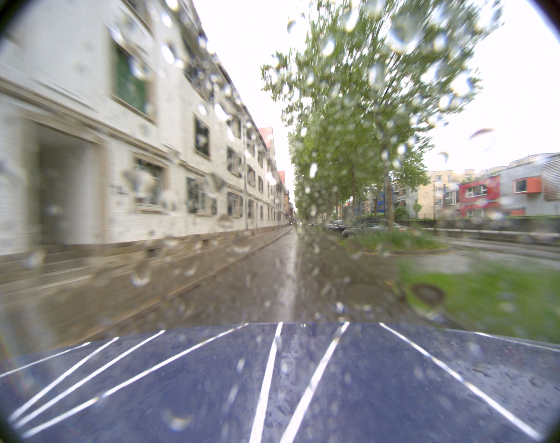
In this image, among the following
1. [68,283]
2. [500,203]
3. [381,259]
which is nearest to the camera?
[68,283]

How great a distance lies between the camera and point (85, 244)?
16.1ft

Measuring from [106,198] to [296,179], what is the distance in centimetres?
3560

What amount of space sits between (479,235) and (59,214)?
67.6 feet

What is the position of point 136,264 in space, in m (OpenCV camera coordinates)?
(-4.24, 1.20, 5.76)

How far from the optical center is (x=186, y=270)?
622 centimetres

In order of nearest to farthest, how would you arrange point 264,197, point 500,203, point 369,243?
point 369,243 < point 264,197 < point 500,203

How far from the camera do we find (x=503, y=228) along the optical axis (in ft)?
38.8

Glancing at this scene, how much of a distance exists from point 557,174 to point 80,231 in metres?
37.3

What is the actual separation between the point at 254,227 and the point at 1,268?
15.1 m

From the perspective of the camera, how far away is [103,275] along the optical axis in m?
4.88

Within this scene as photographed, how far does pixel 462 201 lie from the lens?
3303cm

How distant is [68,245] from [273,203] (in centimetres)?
2668

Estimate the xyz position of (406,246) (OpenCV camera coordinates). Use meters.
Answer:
(5.57, 0.99, 8.70)

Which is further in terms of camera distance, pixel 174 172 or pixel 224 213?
pixel 224 213

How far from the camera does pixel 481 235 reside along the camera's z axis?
13.0 meters

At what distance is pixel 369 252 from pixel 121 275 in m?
9.17

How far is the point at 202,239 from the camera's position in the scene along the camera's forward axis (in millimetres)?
9413

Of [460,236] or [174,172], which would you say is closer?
[174,172]

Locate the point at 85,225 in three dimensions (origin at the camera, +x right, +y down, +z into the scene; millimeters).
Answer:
(-4899, 46, 4912)

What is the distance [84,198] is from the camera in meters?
4.91

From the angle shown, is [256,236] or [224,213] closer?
[224,213]

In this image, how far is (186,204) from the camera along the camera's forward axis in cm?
833
